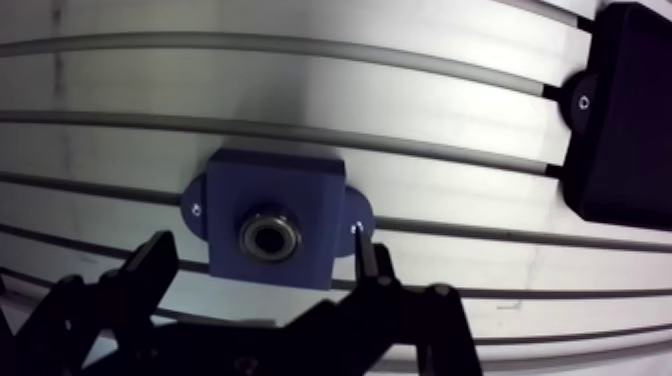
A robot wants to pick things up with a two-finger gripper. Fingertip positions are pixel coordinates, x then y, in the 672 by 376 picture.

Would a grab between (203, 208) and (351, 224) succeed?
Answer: Yes

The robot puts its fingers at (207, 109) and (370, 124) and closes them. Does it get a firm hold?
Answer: No

